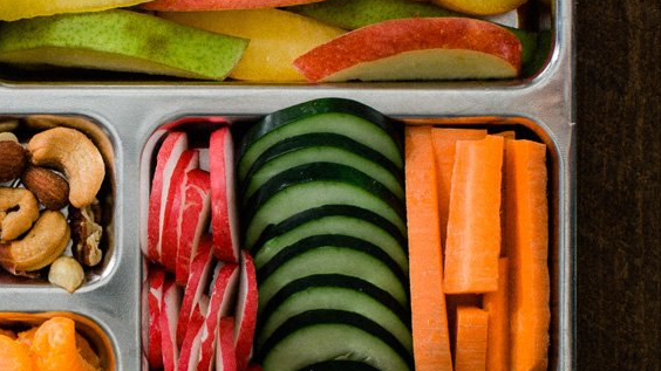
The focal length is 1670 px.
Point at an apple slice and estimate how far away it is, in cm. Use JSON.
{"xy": [416, 50], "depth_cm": 48.2}
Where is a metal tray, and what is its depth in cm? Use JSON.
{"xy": [133, 143], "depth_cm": 48.0}
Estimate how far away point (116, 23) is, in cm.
48.2
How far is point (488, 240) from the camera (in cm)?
47.0
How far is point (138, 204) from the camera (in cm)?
47.9
